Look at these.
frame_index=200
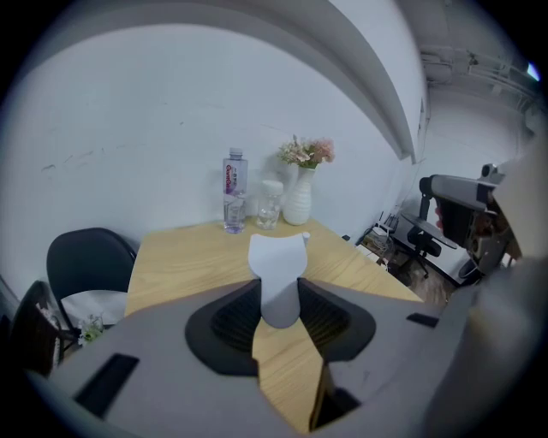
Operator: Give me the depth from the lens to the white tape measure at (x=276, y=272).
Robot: About 4.5 inches.
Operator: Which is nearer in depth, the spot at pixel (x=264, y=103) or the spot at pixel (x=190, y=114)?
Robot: The spot at pixel (x=190, y=114).
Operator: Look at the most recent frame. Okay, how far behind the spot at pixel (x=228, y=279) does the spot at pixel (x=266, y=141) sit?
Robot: About 5.4 inches.
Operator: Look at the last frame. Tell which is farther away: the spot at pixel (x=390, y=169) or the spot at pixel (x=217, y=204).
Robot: The spot at pixel (x=390, y=169).
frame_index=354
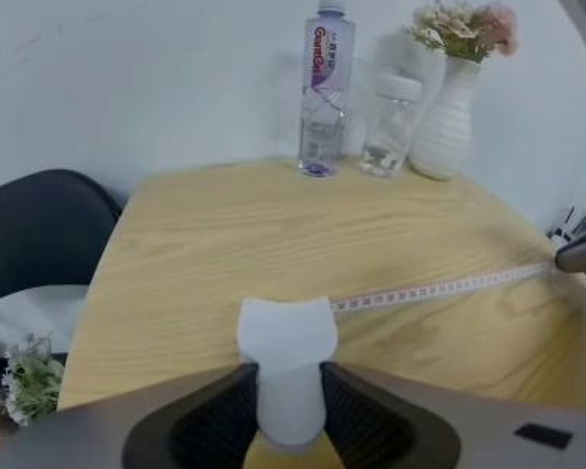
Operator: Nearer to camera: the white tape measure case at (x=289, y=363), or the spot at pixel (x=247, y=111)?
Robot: The white tape measure case at (x=289, y=363).
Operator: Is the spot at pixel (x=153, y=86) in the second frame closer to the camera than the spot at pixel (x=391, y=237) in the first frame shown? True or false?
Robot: True.
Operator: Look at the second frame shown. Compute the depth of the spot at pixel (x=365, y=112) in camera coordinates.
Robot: About 14.8 inches.
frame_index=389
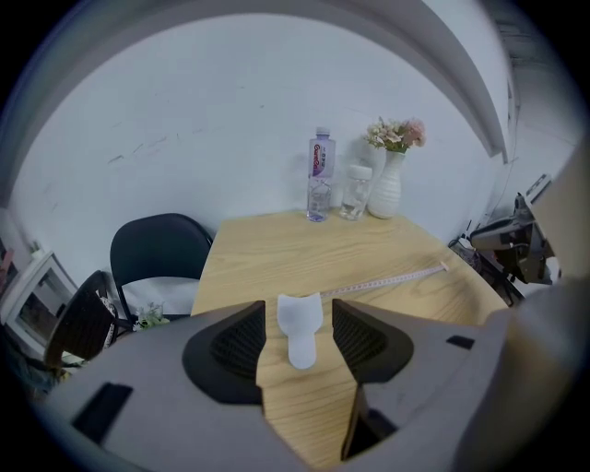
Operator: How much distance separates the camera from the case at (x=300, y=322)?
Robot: About 6.2 inches.
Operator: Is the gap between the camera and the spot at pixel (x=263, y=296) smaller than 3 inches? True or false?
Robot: False.
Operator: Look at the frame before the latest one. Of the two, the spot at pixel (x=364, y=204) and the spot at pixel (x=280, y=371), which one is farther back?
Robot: The spot at pixel (x=364, y=204).
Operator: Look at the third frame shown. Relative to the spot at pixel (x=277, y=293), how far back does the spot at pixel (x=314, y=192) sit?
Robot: About 5.5 inches.
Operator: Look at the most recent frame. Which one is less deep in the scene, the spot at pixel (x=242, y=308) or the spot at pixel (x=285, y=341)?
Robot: The spot at pixel (x=242, y=308).
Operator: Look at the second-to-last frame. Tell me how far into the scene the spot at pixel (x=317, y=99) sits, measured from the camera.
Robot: About 10.6 inches.
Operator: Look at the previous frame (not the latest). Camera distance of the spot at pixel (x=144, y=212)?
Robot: About 9.7 inches.
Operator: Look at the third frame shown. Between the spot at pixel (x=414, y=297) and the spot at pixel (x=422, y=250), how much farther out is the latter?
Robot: About 3.8 inches.
